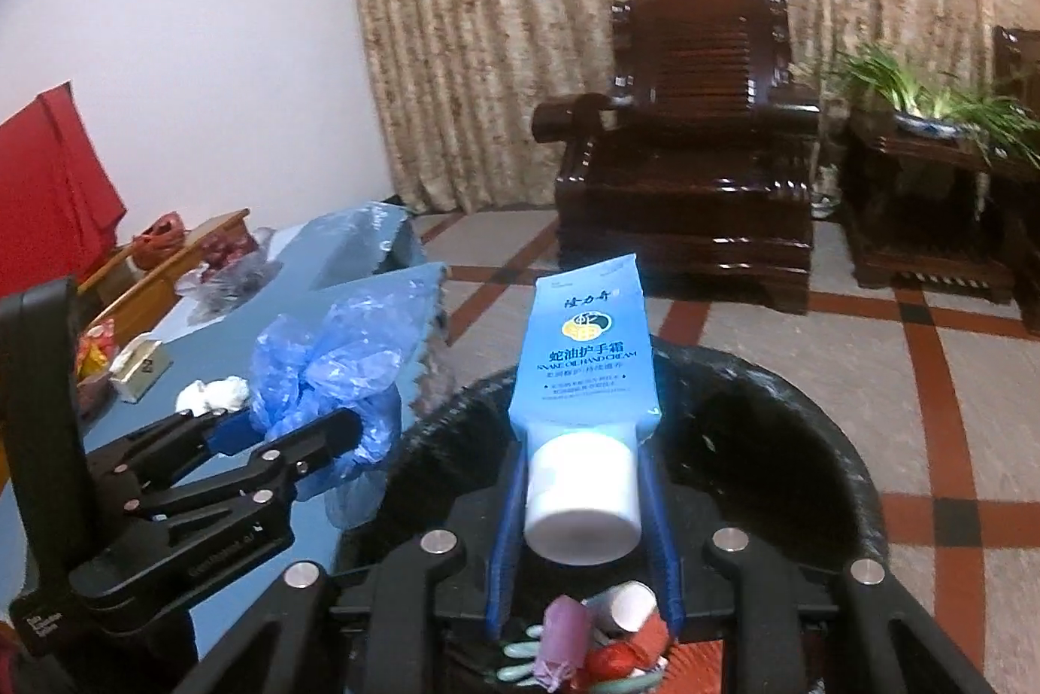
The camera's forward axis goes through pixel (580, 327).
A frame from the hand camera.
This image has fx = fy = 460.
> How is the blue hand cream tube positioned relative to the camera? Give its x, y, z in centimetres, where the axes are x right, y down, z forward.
(0.1, 2.0, 13.3)
